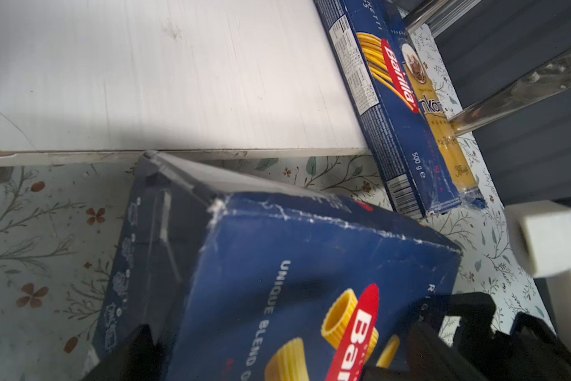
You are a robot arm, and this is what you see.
Check the distance from my fingertips to the narrow spaghetti box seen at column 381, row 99. Tell me briefly.
Looks like 24.2 centimeters.
